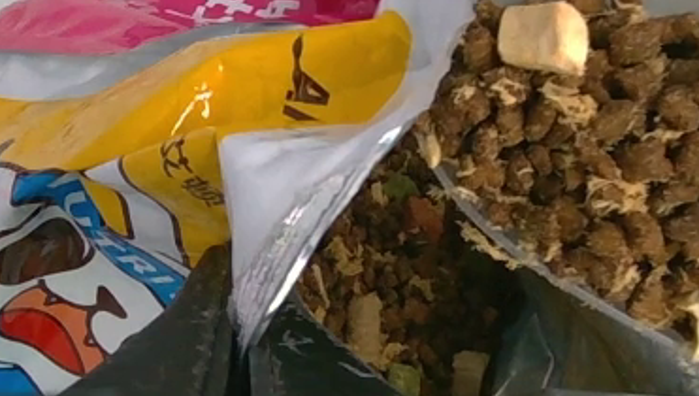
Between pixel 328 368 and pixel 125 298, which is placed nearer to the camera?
pixel 328 368

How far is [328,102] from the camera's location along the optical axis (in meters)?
0.140

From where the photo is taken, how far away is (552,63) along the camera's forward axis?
0.132 m

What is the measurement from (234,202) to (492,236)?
0.169 ft

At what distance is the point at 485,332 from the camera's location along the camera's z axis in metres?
0.186

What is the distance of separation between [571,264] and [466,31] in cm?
4.3

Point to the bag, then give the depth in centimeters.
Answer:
[74, 174], 14.4 centimeters

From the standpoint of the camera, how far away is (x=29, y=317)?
0.510 feet

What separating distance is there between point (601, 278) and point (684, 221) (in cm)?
1.6

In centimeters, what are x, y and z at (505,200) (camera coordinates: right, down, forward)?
(2.6, 0.0, 14.4)

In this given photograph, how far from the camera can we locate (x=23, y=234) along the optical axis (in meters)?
0.151

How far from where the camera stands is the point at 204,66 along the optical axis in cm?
14.0

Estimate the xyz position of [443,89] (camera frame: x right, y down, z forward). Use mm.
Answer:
(15, -18, 138)

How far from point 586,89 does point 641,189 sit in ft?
0.060

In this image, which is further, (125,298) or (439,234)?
(439,234)

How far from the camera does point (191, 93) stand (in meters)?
0.139

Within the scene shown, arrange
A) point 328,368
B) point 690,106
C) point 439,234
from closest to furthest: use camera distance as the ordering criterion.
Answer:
point 328,368 < point 690,106 < point 439,234

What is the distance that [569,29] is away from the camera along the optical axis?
131 mm
